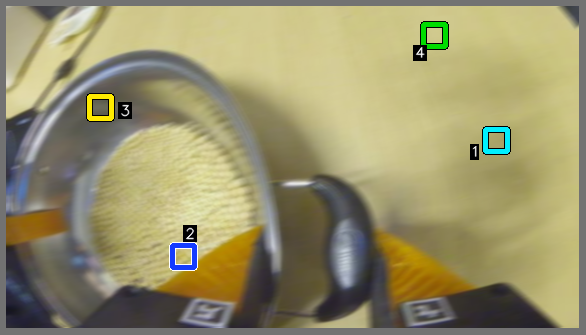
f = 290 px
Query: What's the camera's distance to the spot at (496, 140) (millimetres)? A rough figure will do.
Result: About 169 mm
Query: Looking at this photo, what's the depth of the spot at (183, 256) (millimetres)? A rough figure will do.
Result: About 196 mm
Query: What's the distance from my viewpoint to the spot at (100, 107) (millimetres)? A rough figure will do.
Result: About 206 mm
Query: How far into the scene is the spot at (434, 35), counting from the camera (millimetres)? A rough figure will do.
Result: About 205 mm
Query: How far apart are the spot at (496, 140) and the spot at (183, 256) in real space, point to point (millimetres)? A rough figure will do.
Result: About 251 mm
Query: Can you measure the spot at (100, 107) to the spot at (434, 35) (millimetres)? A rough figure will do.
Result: About 311 mm
